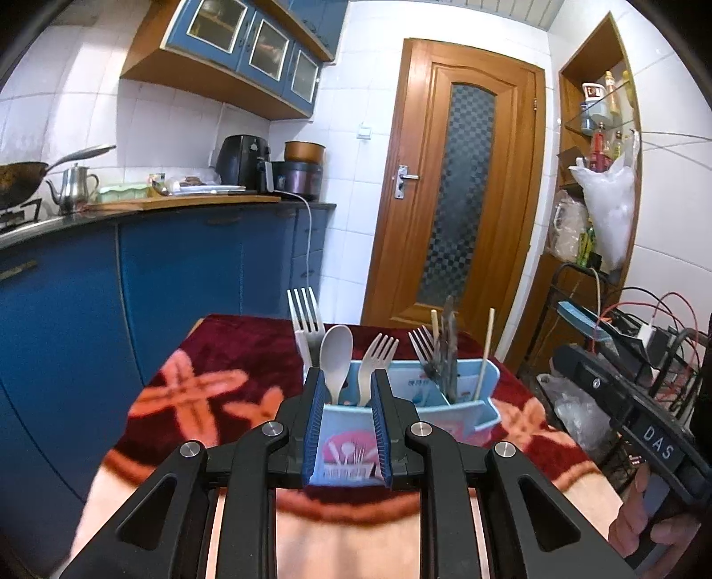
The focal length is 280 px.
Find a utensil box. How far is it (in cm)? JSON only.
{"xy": [347, 453], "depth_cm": 19.7}
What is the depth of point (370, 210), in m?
1.485
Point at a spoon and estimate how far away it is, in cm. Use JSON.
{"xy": [337, 344], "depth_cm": 22.0}
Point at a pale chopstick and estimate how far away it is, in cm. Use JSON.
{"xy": [483, 366], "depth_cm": 26.2}
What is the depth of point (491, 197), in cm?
123.3
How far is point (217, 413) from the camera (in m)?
0.268
